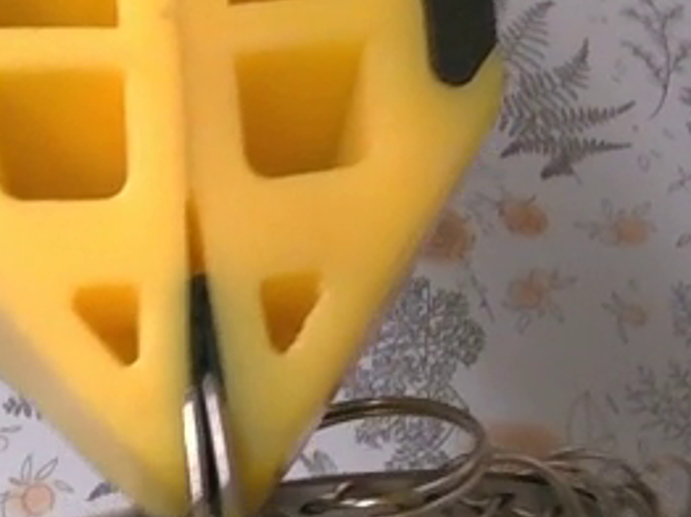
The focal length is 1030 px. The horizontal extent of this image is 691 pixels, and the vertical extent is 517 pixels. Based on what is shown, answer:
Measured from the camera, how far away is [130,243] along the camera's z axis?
0.076 metres

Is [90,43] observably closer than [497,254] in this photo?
Yes

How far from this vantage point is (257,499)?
80 mm

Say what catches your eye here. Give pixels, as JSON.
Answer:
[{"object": "keyring", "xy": [201, 415]}]

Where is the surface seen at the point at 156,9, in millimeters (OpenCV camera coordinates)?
(-14, -19, 78)

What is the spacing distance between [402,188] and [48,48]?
0.029 metres

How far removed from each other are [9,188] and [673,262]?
0.390 metres

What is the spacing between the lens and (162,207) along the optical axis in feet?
0.251

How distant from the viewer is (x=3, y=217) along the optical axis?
7.4cm

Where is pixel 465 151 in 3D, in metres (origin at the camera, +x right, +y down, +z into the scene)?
(0.009, -0.008, 0.083)

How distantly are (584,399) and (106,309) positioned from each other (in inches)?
13.19

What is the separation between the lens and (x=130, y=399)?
0.075 meters

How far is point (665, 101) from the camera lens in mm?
497

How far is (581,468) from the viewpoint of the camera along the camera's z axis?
0.376 metres

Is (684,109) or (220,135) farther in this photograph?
(684,109)

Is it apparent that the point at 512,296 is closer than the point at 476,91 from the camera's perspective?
No

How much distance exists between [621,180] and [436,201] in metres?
0.395

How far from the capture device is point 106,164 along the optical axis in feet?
0.277
